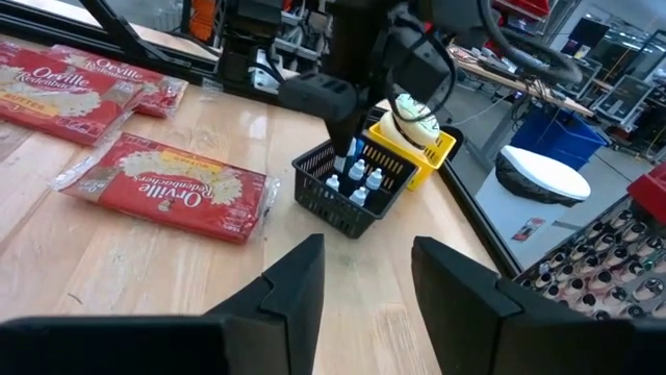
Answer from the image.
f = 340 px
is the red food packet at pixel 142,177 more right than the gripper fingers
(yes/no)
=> no
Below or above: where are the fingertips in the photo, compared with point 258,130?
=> below
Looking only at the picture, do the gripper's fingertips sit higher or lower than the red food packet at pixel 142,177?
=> lower
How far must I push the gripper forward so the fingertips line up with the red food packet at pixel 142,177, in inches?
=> approx. 7.9in
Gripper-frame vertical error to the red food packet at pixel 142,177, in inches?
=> down 1.7in
